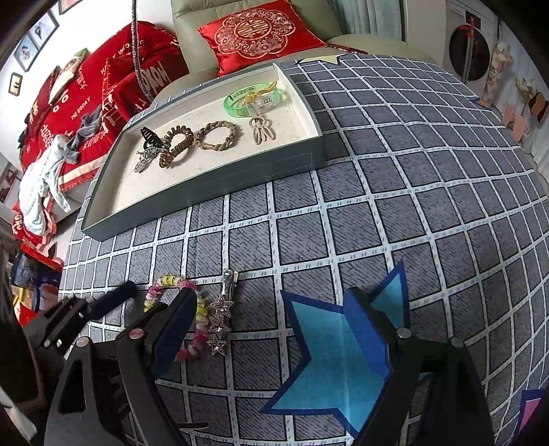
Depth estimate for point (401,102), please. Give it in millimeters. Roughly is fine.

The camera is 189 millimetres from point (401,102).

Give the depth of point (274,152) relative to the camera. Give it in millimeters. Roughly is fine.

149 millimetres.

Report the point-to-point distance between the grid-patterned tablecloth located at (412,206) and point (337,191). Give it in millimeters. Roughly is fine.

Roughly 63 millimetres.

